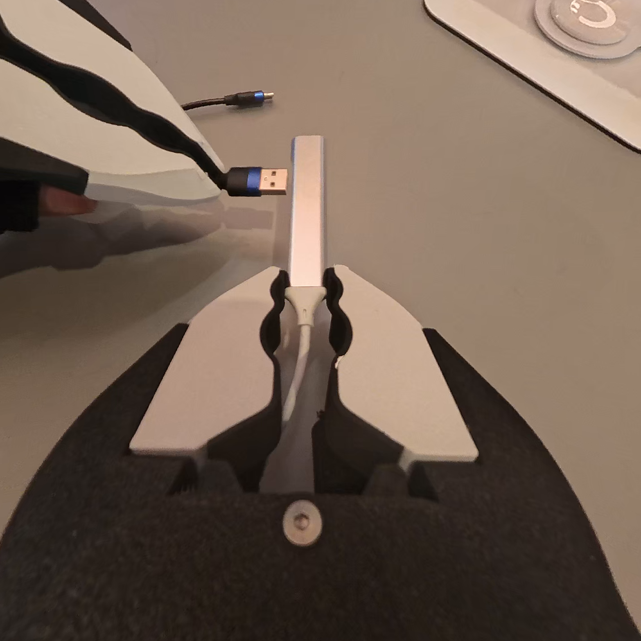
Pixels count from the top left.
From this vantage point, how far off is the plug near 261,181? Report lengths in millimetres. 145 millimetres
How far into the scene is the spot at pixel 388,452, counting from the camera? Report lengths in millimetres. 67 millimetres
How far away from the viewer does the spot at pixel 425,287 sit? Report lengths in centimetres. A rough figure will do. 19 centimetres
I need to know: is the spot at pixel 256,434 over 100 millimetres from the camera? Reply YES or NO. NO
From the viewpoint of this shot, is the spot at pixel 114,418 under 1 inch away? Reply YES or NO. NO
